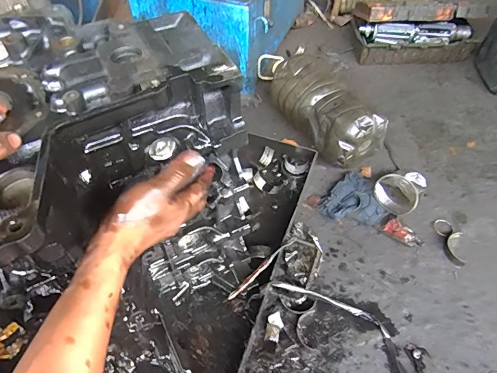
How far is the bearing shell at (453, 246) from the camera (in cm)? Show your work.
Edge pixels: (459, 232), (462, 264)
True span ≈ 6.9 cm
Span in pixels = √((462 - 459)² + (264 - 232)²) = 32 px
Focal length ≈ 370 px
Distance = focal length · true span / span in pixels = 370 · 6.9 / 32 = 79.8 cm
